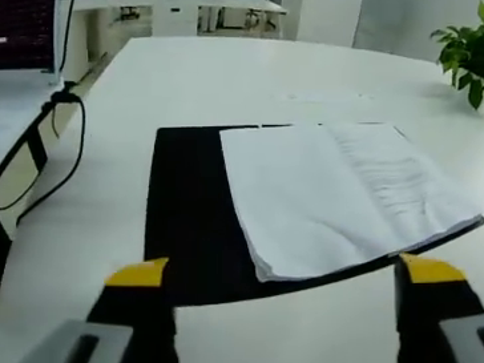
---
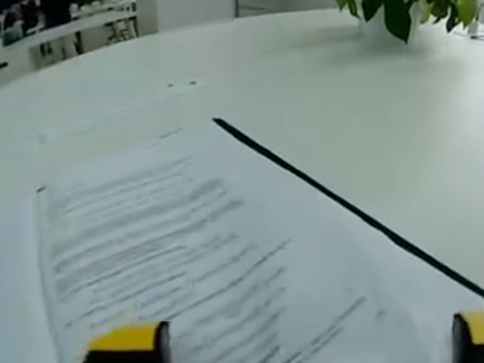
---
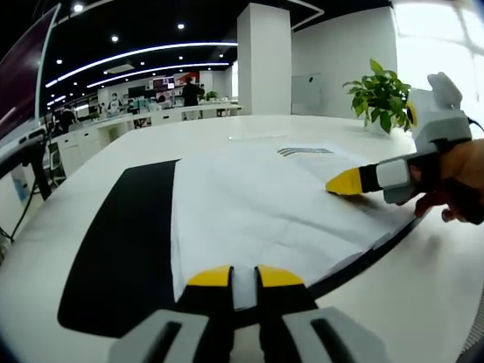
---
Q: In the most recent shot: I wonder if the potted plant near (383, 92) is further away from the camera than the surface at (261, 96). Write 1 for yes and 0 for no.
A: 0
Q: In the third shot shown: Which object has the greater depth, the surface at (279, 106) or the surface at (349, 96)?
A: The surface at (279, 106) lies farther out.
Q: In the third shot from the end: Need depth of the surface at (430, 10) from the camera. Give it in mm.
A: It's roughly 2084 mm from the lens.
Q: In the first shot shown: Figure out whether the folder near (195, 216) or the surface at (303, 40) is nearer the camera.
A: the folder near (195, 216)
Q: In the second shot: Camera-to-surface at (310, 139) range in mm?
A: I'd estimate 289 mm.
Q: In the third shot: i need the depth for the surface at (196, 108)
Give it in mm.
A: Close to 2369 mm.
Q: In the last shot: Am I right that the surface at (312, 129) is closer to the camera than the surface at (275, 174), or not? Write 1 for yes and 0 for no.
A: 0
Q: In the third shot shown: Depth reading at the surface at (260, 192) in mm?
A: The camera is 214 mm from the surface at (260, 192).
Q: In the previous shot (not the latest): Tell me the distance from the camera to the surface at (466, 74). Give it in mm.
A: I'd estimate 441 mm.
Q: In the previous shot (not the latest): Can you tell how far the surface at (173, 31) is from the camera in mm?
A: Maybe 899 mm.
